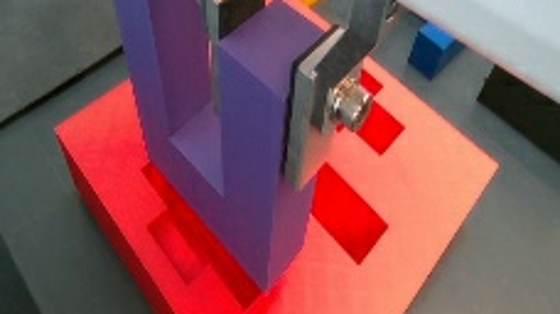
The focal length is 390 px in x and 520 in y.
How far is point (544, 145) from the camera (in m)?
0.362
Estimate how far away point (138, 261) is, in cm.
23.6
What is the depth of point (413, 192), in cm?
26.5
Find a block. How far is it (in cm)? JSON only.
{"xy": [433, 50], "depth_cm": 38.7}
